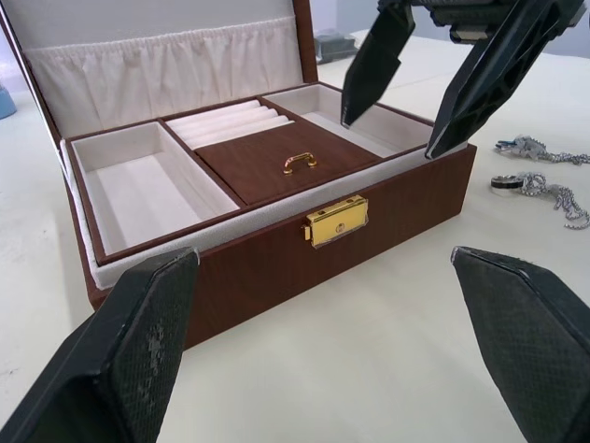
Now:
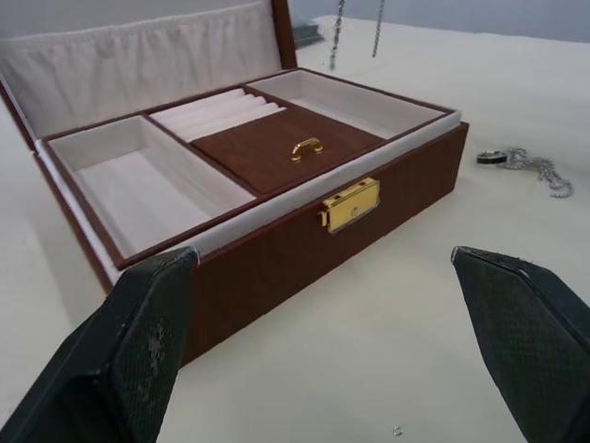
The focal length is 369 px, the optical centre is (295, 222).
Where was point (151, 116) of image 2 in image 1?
[167, 123]
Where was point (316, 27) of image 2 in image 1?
[352, 41]
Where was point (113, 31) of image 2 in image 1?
[140, 42]
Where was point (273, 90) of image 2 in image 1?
[288, 103]
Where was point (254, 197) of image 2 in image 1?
[238, 207]
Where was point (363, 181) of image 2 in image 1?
[351, 199]
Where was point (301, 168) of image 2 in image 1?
[289, 182]
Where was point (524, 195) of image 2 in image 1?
[534, 224]
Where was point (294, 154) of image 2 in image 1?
[286, 167]
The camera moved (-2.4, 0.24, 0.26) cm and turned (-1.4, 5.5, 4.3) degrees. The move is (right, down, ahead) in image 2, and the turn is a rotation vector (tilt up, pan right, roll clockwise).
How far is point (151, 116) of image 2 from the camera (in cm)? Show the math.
In image 1: (167, 123)
Lens distortion: small
With the camera's turn undone = (167, 123) rotated by (1.4, -5.5, -4.3) degrees = (117, 121)
Disparity in x = 117 − 151 = -34 px
Pixels from centre = 117 − 295 = -178 px
Depth = (focal length × move right − pixels from centre × move ahead) ÷ disparity = (369 × (-2.4) − (-178) × 0.26) ÷ (-34) = (-885.6 − (-46.28)) ÷ (-34) = -839.32 ÷ (-34) = 24.7 cm
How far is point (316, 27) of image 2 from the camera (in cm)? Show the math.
In image 1: (352, 41)
Lens distortion: small
With the camera's turn undone = (352, 41) rotated by (1.4, -5.5, -4.3) degrees = (303, 29)
Disparity in x = 303 − 316 = -13 px
Pixels from centre = 303 − 295 = 8 px
Depth = (focal length × move right − pixels from centre × move ahead) ÷ disparity = (369 × (-2.4) − 8 × 0.26) ÷ (-13) = (-885.6 − 2.08) ÷ (-13) = -887.68 ÷ (-13) = 68.3 cm
